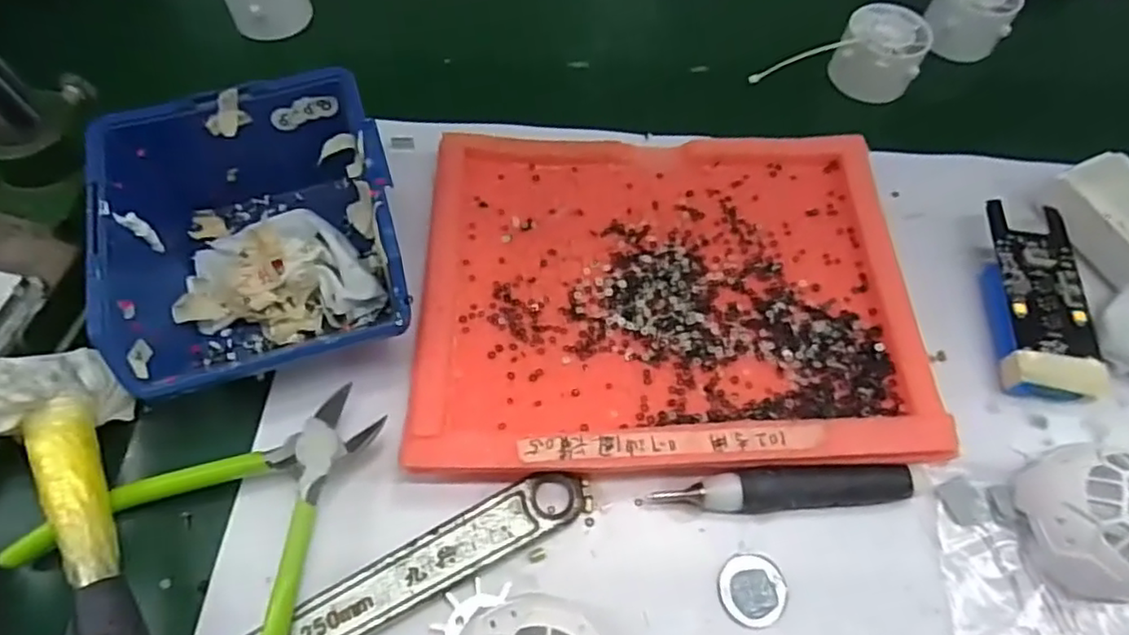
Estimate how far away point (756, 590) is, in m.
0.265
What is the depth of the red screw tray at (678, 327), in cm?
31.2
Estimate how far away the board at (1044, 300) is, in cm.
32.2
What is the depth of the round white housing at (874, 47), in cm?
40.4
